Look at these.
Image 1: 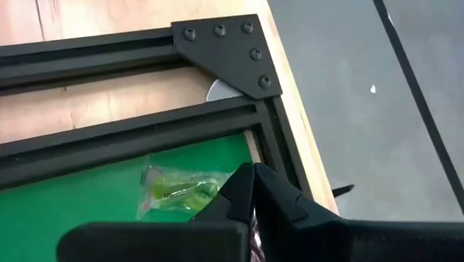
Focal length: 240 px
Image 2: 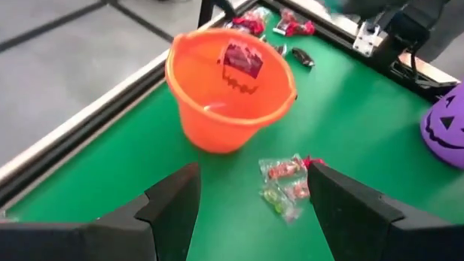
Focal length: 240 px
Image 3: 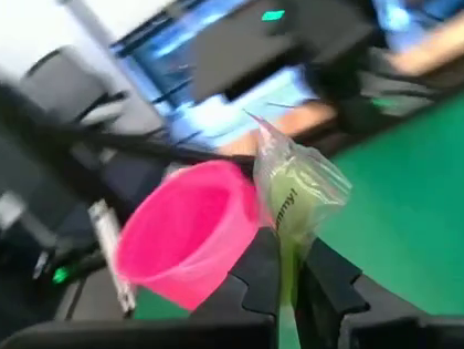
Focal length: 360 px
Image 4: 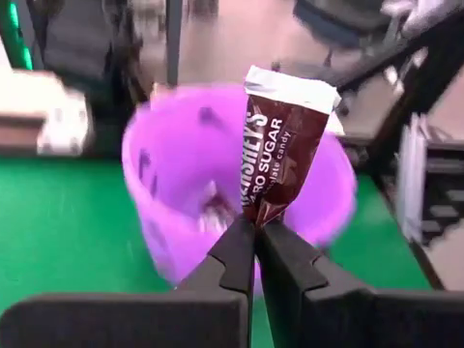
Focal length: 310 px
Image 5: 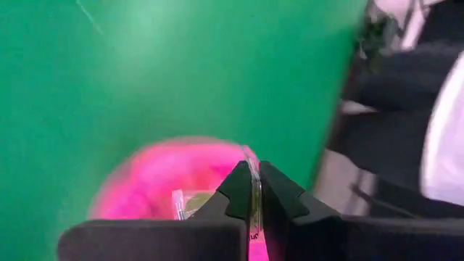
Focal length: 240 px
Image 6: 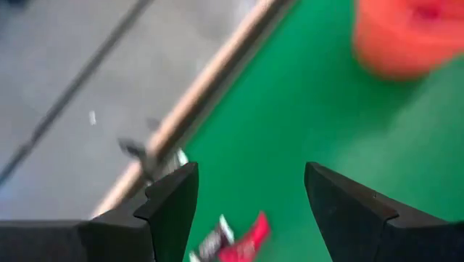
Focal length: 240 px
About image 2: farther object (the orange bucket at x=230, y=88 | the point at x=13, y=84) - the point at x=13, y=84
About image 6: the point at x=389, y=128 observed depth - 31.0 cm
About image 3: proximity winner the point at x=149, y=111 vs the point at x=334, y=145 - the point at x=334, y=145
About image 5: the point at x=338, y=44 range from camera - 37.3 cm
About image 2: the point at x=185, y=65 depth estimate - 34.1 cm
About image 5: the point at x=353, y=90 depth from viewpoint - 40.2 cm
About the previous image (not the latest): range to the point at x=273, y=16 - 30.8 cm
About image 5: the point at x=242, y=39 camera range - 29.3 cm
